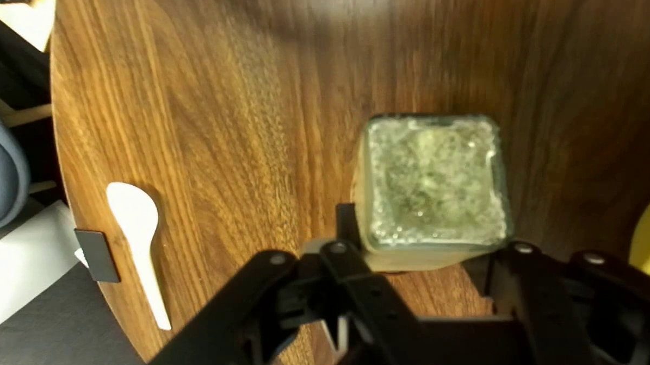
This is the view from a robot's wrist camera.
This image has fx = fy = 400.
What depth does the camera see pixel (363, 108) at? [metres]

0.227 m

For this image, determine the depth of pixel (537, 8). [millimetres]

187 mm

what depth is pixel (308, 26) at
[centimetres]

21.4 cm

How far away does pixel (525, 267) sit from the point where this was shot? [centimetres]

11.2 cm

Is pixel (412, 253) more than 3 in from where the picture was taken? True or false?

true

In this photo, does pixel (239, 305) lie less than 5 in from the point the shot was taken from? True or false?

true

